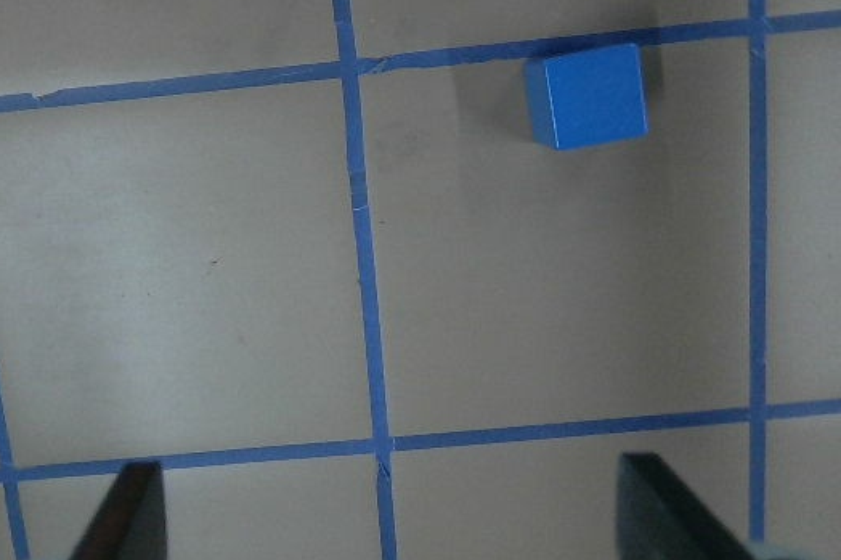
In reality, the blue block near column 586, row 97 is 62 mm wide.
